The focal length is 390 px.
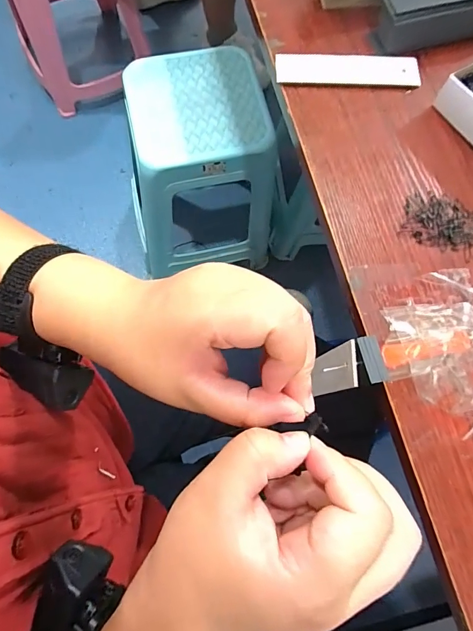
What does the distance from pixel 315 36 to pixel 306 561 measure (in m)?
0.42

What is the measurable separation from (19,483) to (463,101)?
0.42 metres

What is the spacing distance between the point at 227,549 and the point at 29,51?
4.702 feet

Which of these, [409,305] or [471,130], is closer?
[409,305]

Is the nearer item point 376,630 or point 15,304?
point 15,304

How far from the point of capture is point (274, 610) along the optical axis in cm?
14.6

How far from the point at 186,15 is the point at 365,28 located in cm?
133.3

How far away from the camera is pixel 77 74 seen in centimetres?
125.3

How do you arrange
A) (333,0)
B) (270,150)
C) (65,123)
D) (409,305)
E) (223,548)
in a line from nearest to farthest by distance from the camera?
(223,548)
(409,305)
(333,0)
(270,150)
(65,123)

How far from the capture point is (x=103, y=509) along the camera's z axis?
30.0cm

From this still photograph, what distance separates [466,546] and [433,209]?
0.785 feet

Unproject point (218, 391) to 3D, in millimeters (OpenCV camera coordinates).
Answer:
(-9, 35, 179)

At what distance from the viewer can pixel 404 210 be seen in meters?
0.32

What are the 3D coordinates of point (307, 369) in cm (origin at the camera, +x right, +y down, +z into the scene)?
(3.1, 2.4, 17.8)

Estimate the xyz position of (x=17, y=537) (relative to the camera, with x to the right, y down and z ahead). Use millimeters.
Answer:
(-115, 115, 195)

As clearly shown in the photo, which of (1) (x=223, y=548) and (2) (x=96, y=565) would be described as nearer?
(1) (x=223, y=548)

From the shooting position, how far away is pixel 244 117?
684mm

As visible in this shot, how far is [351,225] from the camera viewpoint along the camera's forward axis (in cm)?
31.3

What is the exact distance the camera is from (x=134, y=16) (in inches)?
40.04

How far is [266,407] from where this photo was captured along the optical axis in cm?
17.6

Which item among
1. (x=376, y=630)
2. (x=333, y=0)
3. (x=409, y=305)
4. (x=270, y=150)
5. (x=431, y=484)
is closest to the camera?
(x=431, y=484)

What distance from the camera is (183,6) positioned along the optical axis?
138.0cm

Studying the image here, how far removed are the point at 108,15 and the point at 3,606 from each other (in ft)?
5.55
